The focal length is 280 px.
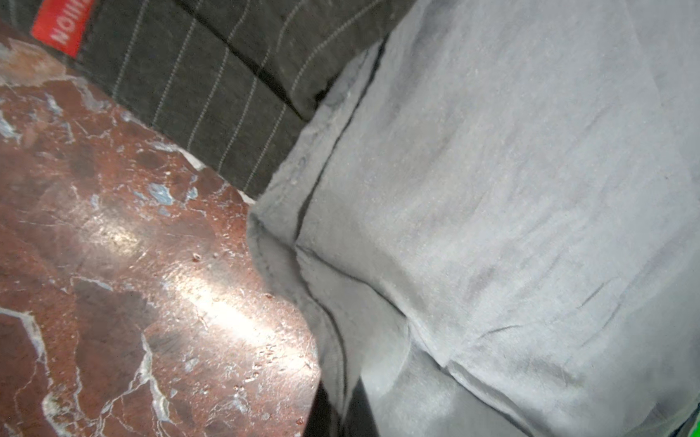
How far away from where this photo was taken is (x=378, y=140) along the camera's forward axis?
0.432 feet

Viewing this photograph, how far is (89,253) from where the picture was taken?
0.124 m

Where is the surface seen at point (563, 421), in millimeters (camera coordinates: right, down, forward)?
(181, 161, 236)

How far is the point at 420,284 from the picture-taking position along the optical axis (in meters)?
0.168

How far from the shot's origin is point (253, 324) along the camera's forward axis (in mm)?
158

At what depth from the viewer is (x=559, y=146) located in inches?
6.64

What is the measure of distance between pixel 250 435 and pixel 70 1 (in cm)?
21.2

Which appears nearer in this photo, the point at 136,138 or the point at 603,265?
the point at 136,138

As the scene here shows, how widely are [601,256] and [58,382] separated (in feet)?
1.129

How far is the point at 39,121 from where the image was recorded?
10.9 centimetres

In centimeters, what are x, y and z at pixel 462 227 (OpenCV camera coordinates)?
(6.5, 0.5, 16.3)

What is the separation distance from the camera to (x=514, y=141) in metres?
0.158

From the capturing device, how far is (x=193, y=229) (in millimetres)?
136

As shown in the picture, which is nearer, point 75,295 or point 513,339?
point 75,295

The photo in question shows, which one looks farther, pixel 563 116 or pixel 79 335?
pixel 563 116

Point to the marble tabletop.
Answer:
[214, 305]

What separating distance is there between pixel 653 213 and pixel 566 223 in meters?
0.088

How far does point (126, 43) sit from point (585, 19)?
20.7cm
